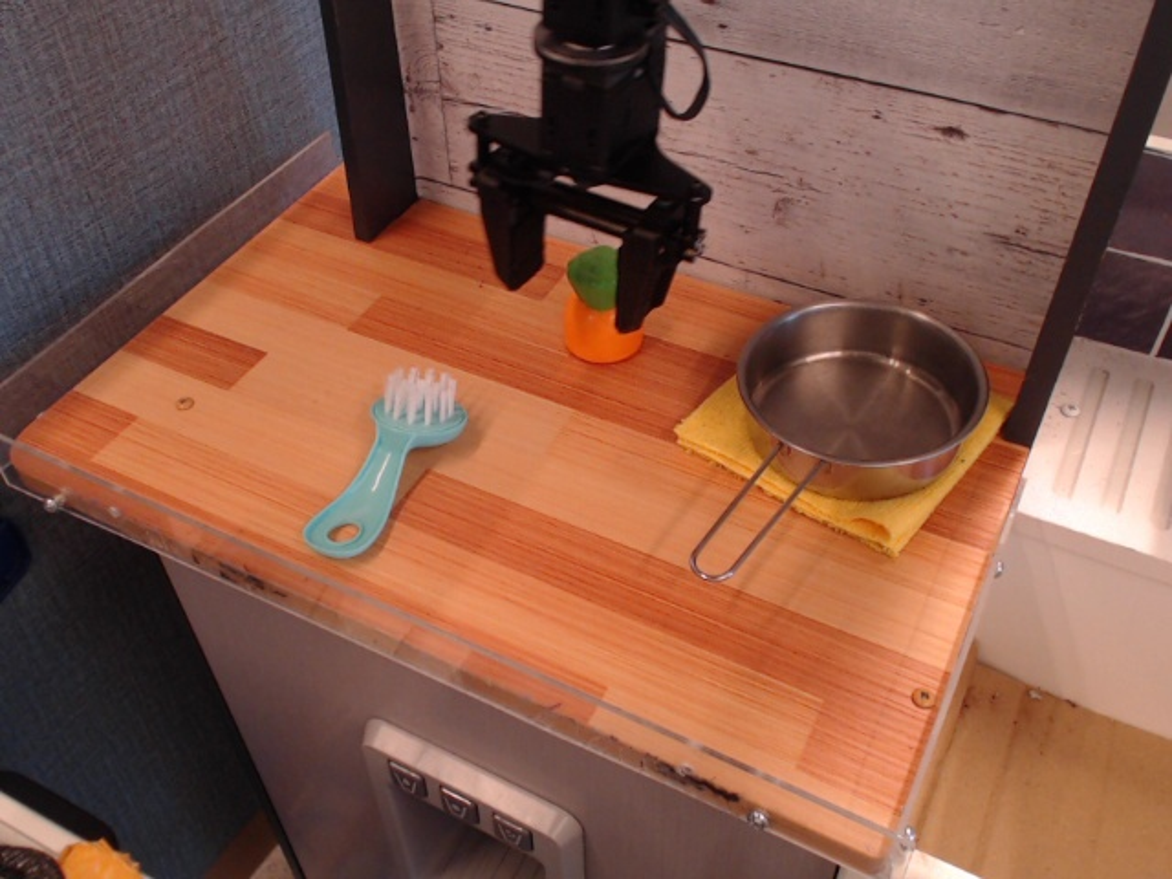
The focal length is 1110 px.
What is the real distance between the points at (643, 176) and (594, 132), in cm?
2.6
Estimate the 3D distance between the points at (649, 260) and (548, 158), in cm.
5.3
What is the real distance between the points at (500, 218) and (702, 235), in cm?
8.1
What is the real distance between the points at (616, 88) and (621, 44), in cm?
1.5
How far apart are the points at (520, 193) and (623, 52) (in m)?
0.08
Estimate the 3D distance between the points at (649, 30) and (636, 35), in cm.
1.4
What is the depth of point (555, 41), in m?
0.38
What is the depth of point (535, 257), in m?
0.47
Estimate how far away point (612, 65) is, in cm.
37.2
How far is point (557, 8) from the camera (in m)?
0.37
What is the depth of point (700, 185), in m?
0.40
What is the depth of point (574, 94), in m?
0.39
